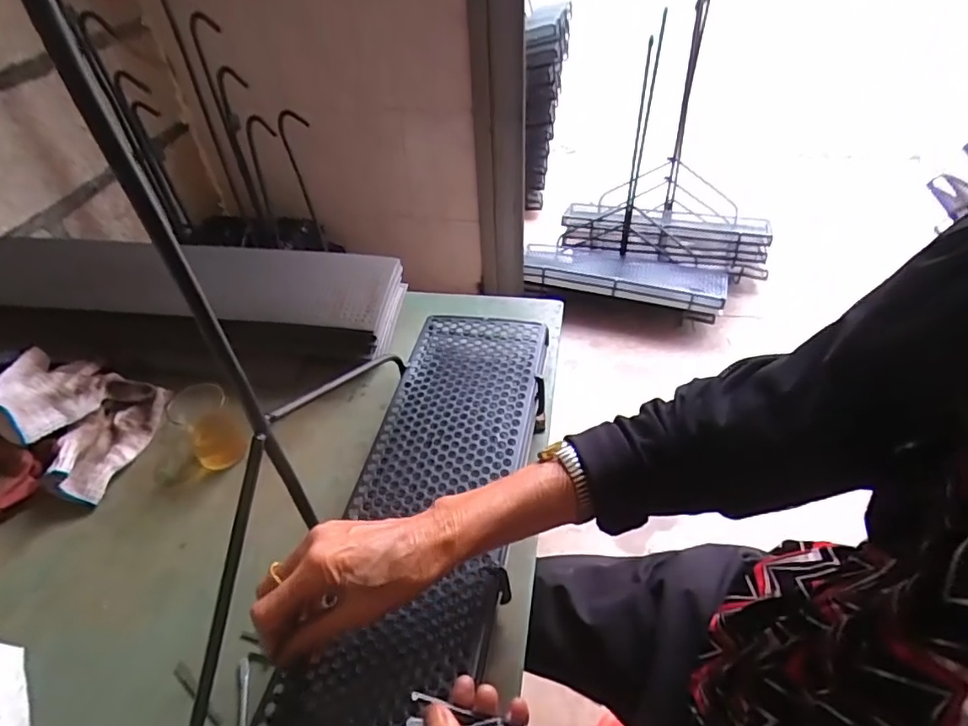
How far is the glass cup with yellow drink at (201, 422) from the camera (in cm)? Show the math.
Edges: (184, 388), (235, 464)
True size ≈ 9.9 cm
Size in pixels = √((235 - 184)² + (464 - 388)²) = 92 px
Focal length ≈ 540 px
Distance from the camera = focal length · true size / size in pixels = 540 · 9.9 / 92 = 58.1 cm
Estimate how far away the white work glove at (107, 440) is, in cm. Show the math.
Edges: (152, 384), (60, 496)
True size ≈ 16.5 cm
Size in pixels = √((152 - 60)² + (496 - 384)²) = 145 px
Distance from the camera = focal length · true size / size in pixels = 540 · 16.5 / 145 = 61.4 cm
